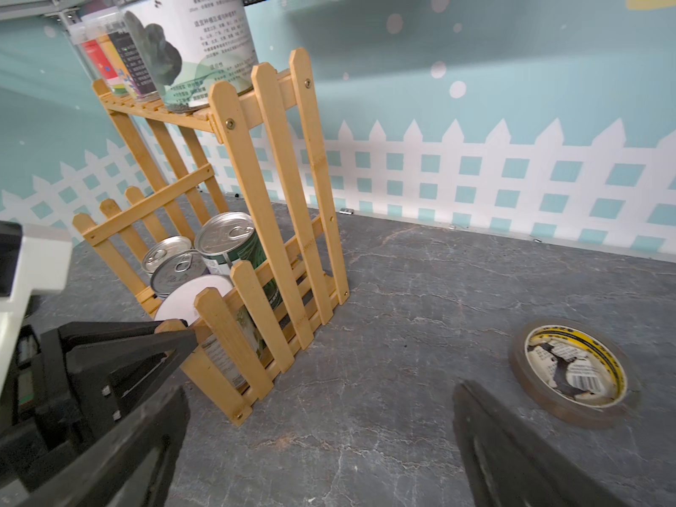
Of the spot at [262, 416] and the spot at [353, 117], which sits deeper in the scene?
the spot at [353, 117]
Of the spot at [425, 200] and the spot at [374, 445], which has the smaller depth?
the spot at [374, 445]
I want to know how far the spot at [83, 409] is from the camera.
6.5 in
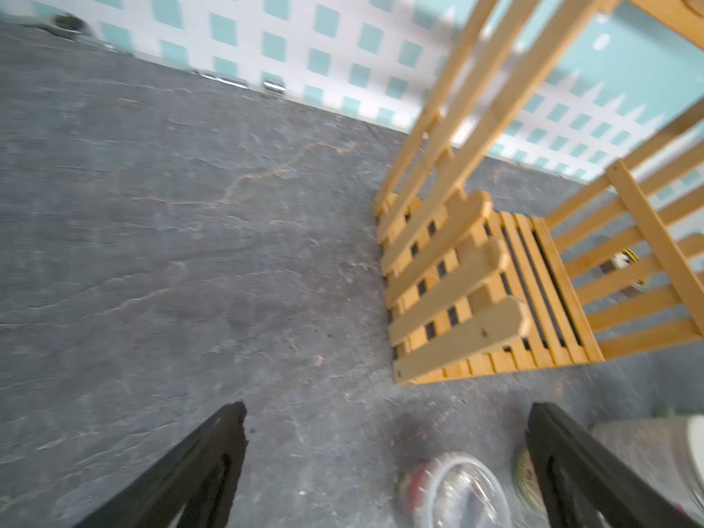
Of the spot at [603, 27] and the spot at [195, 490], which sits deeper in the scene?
the spot at [603, 27]
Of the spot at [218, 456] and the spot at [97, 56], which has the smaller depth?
the spot at [218, 456]
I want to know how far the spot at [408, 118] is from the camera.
19.5 in
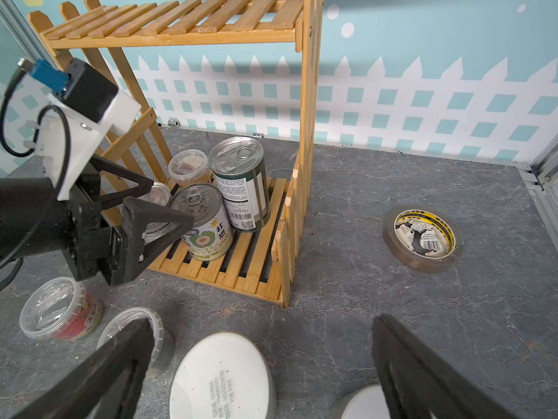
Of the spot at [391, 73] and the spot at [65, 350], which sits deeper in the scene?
the spot at [391, 73]
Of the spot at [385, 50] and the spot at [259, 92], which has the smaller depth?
the spot at [385, 50]
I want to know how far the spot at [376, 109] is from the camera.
20.0 in
